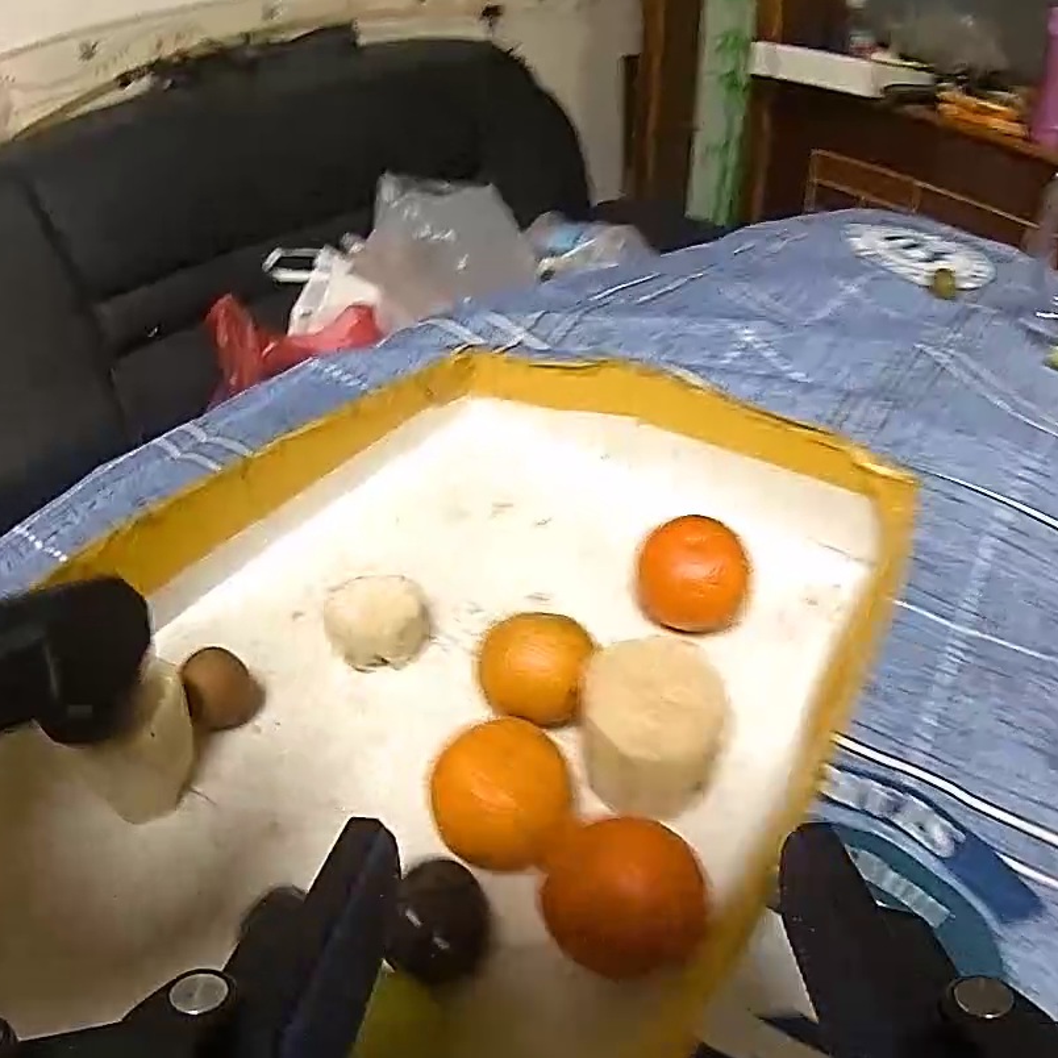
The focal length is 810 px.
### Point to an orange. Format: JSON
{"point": [625, 898]}

